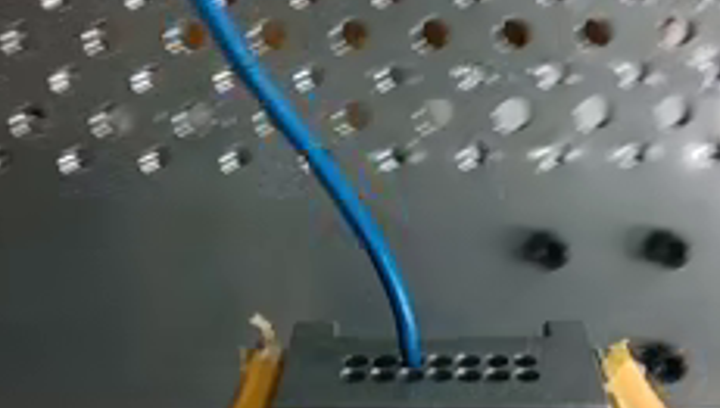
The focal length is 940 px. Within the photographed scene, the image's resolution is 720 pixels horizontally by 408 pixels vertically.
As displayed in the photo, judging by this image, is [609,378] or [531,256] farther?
[531,256]

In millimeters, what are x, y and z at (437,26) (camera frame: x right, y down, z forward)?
(19, -43, 231)

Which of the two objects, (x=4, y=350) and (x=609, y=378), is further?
(x=4, y=350)

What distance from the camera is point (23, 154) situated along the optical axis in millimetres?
242

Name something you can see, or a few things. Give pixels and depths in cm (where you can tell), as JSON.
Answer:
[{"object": "grey connector", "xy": [431, 390], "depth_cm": 11.5}, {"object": "blue cable", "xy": [272, 98]}]

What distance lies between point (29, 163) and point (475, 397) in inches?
6.48

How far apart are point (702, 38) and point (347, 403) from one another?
0.156 metres

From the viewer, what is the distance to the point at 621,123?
0.231 metres

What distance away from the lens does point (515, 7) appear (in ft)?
0.752

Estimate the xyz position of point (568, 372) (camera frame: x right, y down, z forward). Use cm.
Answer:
(2.7, 2.1, 11.7)

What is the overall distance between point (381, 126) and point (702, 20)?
0.271 feet

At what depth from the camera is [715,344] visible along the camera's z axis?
237mm

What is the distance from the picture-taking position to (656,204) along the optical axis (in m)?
0.233

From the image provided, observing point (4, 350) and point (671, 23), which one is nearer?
point (671, 23)

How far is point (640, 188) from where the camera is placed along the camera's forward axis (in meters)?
0.233

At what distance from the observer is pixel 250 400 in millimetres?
123

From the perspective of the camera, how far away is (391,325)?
24.2 centimetres

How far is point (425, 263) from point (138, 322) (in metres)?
0.076
